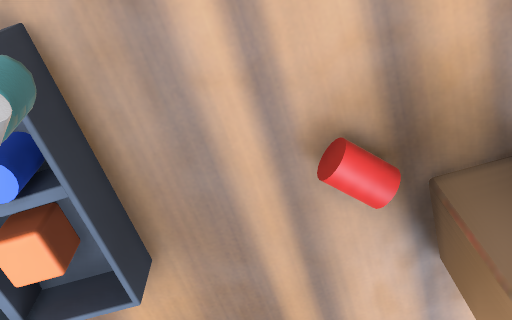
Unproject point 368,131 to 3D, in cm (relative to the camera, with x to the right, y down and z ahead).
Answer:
(4.8, -1.2, 19.4)

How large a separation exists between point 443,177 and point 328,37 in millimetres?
82

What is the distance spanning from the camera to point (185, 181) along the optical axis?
0.665 ft

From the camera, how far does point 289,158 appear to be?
199 millimetres

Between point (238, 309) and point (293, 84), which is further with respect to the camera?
point (238, 309)

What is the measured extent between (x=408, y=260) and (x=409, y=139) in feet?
0.224

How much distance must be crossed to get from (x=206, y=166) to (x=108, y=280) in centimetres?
7.4

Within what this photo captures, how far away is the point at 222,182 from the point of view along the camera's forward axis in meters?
0.204

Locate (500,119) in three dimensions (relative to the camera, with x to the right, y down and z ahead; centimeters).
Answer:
(10.4, -1.7, 19.3)

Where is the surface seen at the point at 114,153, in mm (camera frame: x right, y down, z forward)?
(-61, -3, 195)

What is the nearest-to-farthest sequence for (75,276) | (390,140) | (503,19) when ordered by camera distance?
(503,19)
(390,140)
(75,276)

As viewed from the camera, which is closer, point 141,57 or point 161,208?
point 141,57

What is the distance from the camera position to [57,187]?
0.174m

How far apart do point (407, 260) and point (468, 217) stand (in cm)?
6.1

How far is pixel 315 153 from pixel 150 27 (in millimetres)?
85

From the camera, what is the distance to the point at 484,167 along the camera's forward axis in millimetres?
198

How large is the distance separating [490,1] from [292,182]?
4.15 inches

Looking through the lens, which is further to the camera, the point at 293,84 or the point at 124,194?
the point at 124,194

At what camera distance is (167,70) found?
0.179m

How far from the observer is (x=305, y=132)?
0.193 m

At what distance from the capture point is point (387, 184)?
0.605ft

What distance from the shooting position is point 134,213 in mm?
210

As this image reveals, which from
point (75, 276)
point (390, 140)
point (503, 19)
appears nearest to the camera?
point (503, 19)
